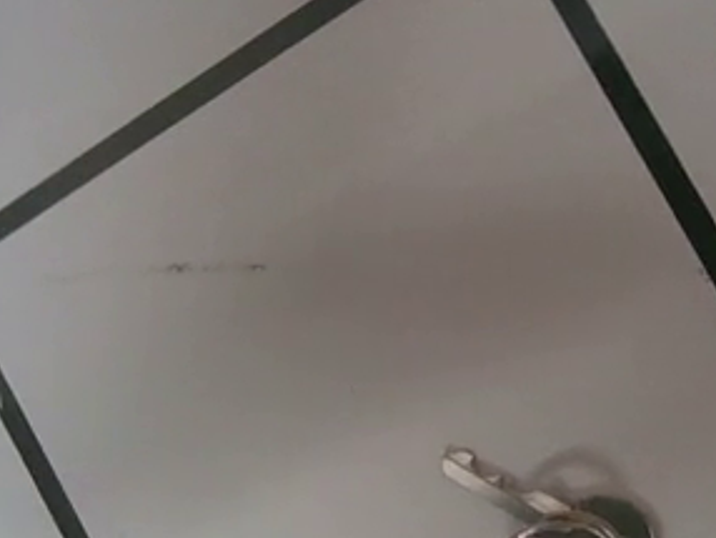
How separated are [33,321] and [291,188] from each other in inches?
1.76

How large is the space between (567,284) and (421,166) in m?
0.025

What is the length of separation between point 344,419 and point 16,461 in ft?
0.171

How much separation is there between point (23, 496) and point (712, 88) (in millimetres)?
114

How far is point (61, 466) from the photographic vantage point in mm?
149

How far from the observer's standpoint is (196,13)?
0.464ft

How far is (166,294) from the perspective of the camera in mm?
143

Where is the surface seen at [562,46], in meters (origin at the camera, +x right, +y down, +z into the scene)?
(0.026, -0.029, 0.127)

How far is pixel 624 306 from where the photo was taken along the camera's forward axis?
12.5 cm

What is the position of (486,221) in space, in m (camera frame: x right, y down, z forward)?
(0.017, -0.006, 0.130)

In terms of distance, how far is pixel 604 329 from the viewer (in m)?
0.126

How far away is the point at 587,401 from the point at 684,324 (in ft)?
0.052

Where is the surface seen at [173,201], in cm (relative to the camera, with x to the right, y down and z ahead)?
(-2.6, -0.9, 14.3)

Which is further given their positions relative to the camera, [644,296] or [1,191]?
[1,191]

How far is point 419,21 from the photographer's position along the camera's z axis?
0.434ft

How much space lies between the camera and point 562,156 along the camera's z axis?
0.127 m

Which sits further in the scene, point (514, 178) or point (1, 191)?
point (1, 191)

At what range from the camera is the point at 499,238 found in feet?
0.425

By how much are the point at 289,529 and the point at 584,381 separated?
0.152 feet

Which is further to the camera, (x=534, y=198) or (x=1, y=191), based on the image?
(x=1, y=191)

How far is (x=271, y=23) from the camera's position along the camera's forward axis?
0.453 feet
